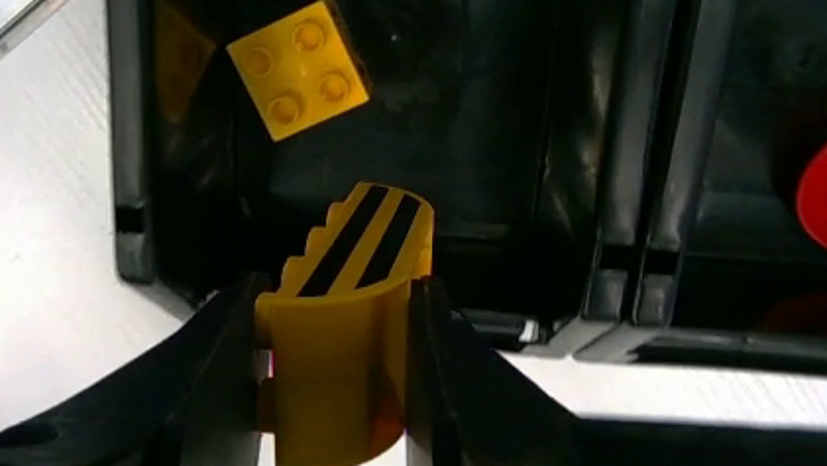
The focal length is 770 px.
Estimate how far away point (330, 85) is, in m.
0.223
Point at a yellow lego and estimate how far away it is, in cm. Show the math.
Position in the image: (297, 69)
Edge pixels: (249, 95), (349, 48)
Span in pixels = √((349 − 249)² + (95 − 48)²) = 110 px
Real span ≈ 3.2 cm
Distance = focal length × real span ÷ span in pixels = 770 × 3.2 ÷ 110 = 22.4 cm
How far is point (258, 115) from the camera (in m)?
0.246
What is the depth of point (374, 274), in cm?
12.8
